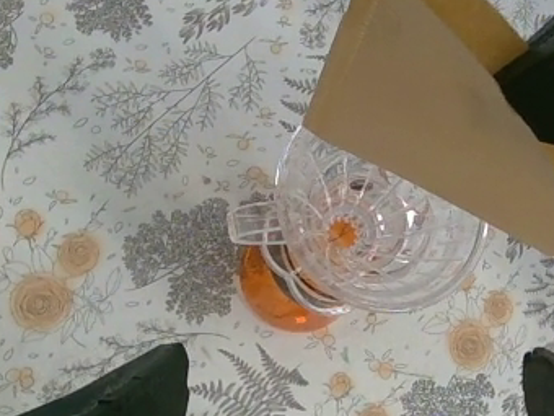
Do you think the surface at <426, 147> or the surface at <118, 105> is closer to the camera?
The surface at <426, 147>
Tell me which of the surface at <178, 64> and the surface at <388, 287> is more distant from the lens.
The surface at <178, 64>
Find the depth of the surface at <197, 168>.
50.0 centimetres
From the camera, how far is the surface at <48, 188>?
47.6 centimetres
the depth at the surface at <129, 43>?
51.5 centimetres
